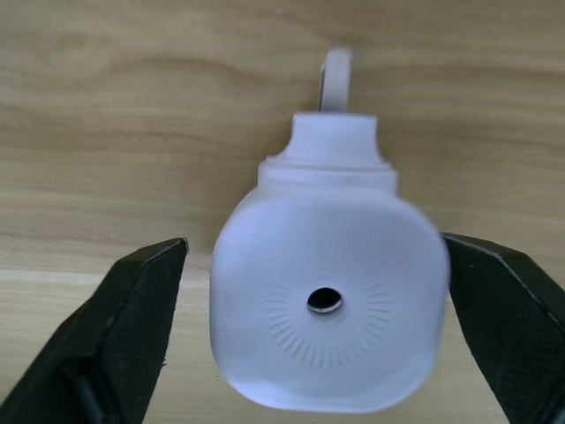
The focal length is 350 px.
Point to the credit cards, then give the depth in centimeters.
No credit cards in this image

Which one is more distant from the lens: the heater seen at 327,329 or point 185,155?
point 185,155

